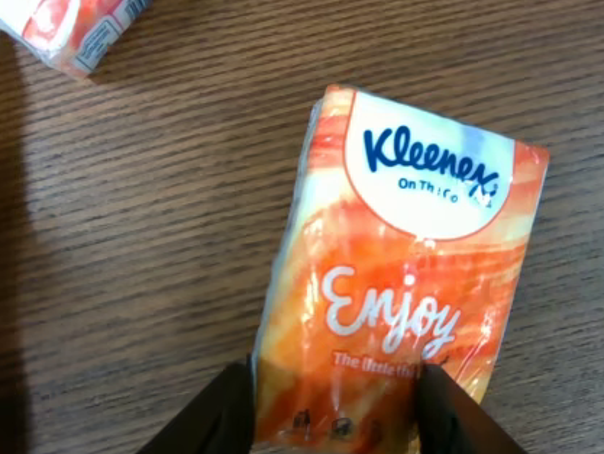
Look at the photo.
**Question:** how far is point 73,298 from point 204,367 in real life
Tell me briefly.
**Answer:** Point 73,298 lies at a distance from point 204,367 of about 3.8cm.

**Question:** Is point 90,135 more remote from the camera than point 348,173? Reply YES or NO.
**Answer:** YES.

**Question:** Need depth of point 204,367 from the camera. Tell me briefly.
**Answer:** Point 204,367 sits 12.3cm from the camera.

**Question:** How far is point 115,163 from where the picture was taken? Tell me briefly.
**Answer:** The estimated depth of point 115,163 from the camera is 12.2cm.

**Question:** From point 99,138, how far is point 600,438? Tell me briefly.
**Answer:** The Euclidean distance from point 99,138 to point 600,438 measures 15.4cm.

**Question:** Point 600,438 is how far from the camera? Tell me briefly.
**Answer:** From the lens, point 600,438 is about 12.3cm away.

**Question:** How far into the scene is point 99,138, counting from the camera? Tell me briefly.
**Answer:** The range from the camera to point 99,138 is 12.2cm.

